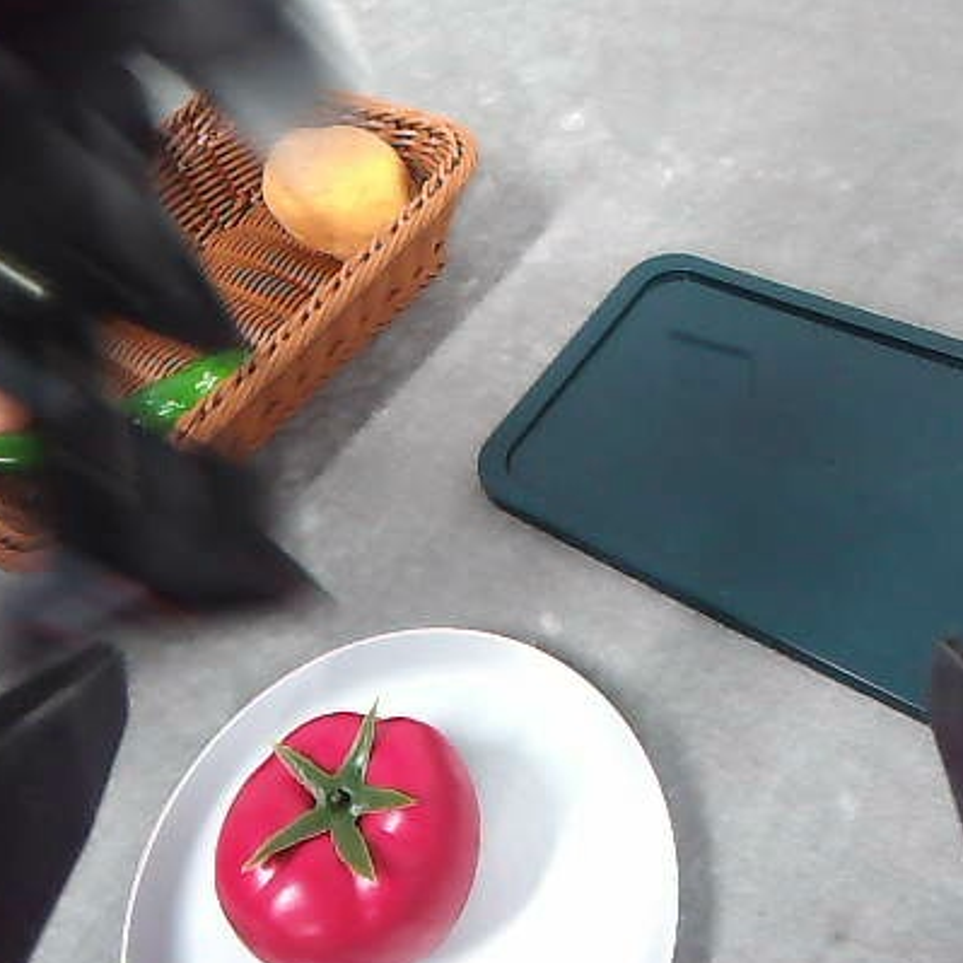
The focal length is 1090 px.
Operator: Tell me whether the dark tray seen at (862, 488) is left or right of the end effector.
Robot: right
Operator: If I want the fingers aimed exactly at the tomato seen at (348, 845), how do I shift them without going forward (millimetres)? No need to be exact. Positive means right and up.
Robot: (-52, -160)
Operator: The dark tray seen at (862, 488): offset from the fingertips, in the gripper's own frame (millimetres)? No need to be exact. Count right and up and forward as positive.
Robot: (132, -110, 284)
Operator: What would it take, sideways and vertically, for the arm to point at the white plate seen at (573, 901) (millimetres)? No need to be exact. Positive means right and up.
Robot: (15, -203)
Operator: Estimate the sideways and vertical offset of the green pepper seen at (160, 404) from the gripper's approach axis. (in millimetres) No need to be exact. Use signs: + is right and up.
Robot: (-164, -100)
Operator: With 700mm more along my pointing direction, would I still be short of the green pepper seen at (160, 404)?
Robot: no
